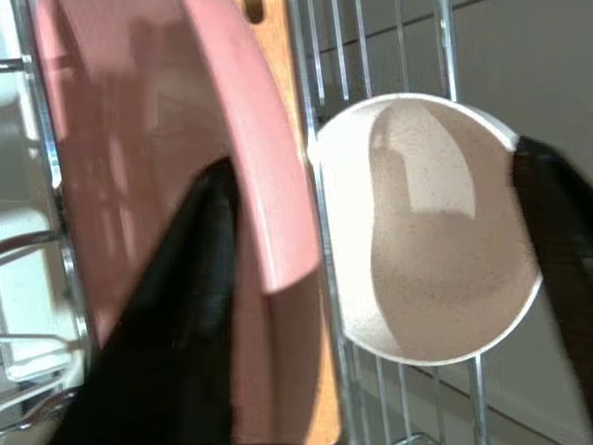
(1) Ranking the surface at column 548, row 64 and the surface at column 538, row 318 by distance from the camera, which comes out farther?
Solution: the surface at column 538, row 318
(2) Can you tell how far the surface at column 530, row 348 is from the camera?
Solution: 39.4 centimetres
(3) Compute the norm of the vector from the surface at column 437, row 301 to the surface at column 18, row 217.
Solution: 39.7 centimetres
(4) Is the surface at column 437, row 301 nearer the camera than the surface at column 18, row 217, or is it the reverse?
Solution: the surface at column 437, row 301
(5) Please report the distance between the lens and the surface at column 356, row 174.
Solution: 24.5 centimetres
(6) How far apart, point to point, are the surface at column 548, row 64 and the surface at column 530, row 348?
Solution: 19.9 centimetres
